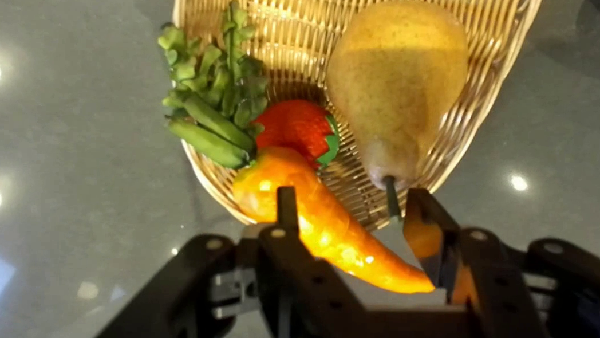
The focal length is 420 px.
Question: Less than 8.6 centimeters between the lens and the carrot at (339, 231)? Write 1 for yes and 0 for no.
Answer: 0

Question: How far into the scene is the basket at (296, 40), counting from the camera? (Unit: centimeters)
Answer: The camera is 24.0 centimeters from the basket at (296, 40).

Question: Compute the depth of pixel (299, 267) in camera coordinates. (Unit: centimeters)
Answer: Somewhere near 10.1 centimeters.

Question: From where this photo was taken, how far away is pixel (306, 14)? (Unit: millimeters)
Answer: Pixel (306, 14) sits about 233 millimeters away.

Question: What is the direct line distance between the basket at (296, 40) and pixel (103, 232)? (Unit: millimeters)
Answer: 196 millimeters or so.

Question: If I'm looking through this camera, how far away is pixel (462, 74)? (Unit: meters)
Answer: Maybe 0.202 meters.

